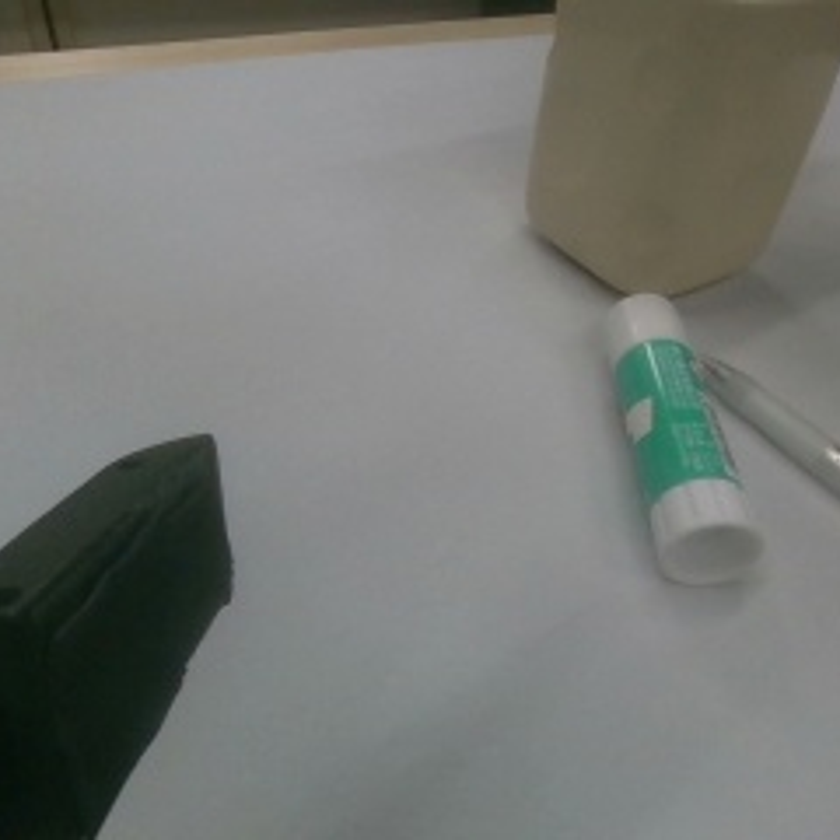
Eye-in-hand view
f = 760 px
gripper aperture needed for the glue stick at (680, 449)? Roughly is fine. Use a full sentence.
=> To grasp the glue stick at (680, 449), the gripper must open about 0.02 metres.
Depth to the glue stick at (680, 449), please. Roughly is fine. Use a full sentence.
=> The glue stick at (680, 449) is at a depth of 0.20 metres.
